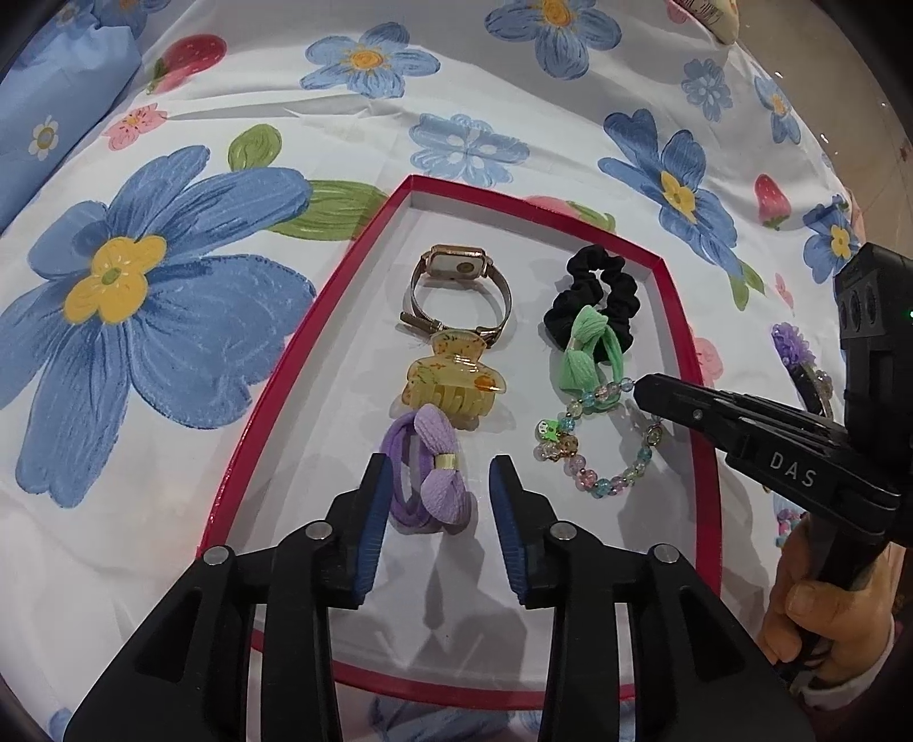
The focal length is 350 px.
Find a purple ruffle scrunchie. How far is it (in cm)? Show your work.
Position in the image: (442, 500)
Endpoints: (416, 411), (433, 521)
Size in pixels = √((433 - 416)² + (521 - 411)²) = 111 px
Physical size ≈ 4.3 cm
Distance from the camera = focal length · physical size / size in pixels = 350 · 4.3 / 111 = 13.6 cm
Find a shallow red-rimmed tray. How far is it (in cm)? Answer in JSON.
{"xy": [708, 532], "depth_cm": 12.3}
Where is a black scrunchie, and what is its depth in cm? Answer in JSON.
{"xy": [585, 292], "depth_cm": 20.0}
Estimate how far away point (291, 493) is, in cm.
12.6
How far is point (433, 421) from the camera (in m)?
0.139
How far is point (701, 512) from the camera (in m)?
0.133
